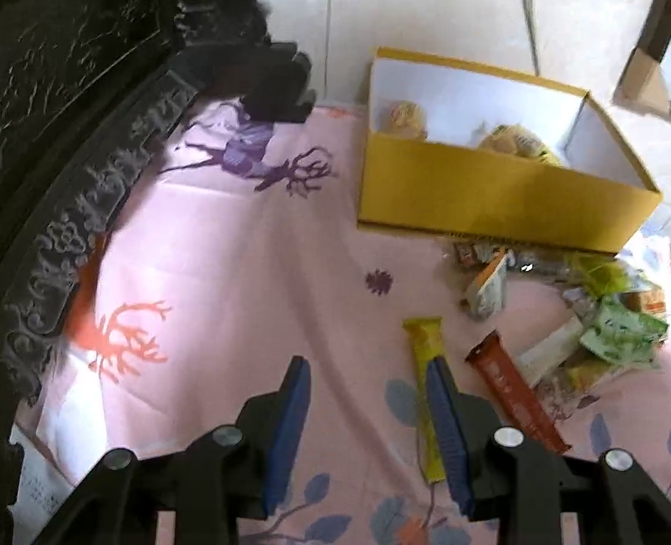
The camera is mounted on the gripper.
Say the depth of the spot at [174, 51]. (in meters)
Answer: 0.423 m
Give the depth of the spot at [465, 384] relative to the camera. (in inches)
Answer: 11.5 in
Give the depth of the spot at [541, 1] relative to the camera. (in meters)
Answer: 0.362 m
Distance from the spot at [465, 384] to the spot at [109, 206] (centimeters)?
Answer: 36.6 cm
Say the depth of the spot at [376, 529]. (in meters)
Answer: 0.227 m
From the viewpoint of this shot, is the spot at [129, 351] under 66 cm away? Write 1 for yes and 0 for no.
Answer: 1
